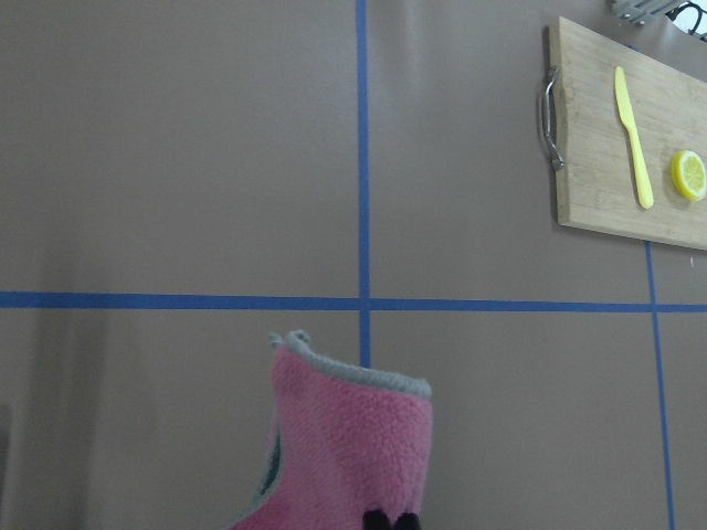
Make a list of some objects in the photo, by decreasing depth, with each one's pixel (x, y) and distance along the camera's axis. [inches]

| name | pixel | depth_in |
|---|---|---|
| yellow knife | [625, 112] | 23.6 |
| wooden cutting board | [595, 189] | 22.2 |

